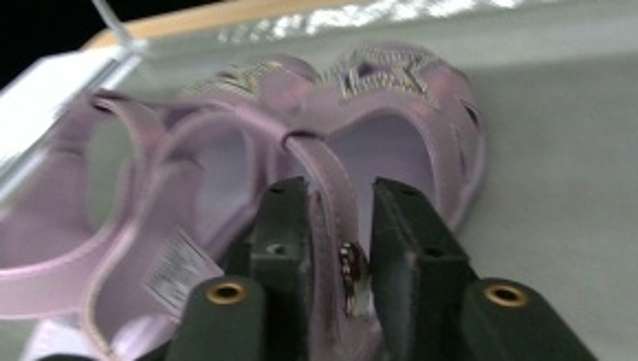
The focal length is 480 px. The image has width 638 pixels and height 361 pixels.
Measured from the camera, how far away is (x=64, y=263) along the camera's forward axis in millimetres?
126

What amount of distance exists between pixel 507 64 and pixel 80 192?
0.183 meters

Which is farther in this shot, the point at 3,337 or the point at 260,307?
the point at 3,337

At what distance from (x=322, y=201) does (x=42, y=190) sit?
0.397ft

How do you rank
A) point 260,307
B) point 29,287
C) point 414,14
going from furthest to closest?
1. point 414,14
2. point 29,287
3. point 260,307

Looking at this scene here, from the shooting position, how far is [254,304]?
0.210ft

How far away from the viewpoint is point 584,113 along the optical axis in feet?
0.581

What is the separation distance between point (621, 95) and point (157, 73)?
0.288 m

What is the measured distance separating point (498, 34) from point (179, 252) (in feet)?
0.581

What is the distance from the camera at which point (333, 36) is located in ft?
0.941

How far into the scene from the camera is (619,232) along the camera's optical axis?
0.464 ft

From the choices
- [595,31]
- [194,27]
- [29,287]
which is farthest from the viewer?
[194,27]

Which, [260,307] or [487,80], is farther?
[487,80]

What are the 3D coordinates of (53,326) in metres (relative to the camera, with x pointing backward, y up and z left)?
(-0.165, -0.053, 0.095)

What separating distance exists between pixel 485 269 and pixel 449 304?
8.0cm

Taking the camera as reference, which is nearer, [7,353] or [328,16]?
[7,353]

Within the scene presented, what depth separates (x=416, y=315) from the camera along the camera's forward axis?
0.243 feet

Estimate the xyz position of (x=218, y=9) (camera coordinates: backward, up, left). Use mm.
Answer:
(-420, 151, 89)

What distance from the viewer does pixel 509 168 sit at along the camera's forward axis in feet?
0.563

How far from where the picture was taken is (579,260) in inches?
5.50

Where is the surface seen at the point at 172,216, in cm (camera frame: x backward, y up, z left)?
(-14.3, -1.1, 4.5)

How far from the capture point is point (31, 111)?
39.7 cm

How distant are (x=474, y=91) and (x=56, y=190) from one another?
0.558 feet
